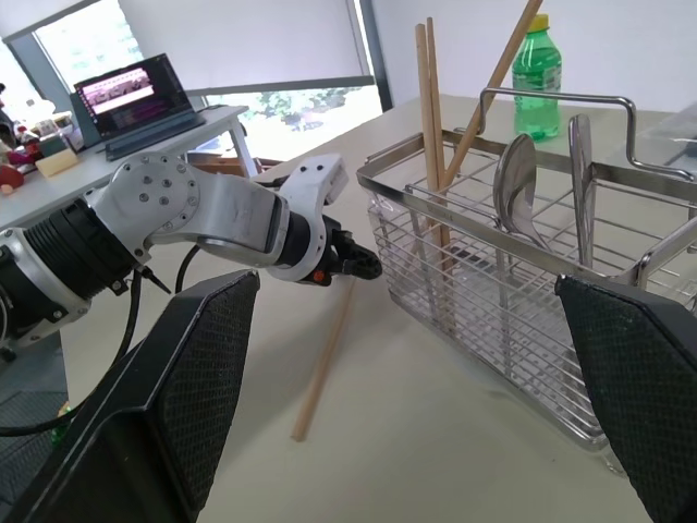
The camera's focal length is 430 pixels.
additional distance the metal spoon at column 514, row 185 beyond point column 166, row 348 (cm): 15.7
point column 537, row 399 camera range (cm): 28.1
Distance (point column 537, row 399, the metal spoon at column 514, row 185) (cm): 14.8
sensor-to-point column 623, row 381 distance (cm): 7.6
nearer item, point column 86, row 361 vs point column 479, row 425: point column 479, row 425
point column 95, row 97 distance to camera (cm): 136.1
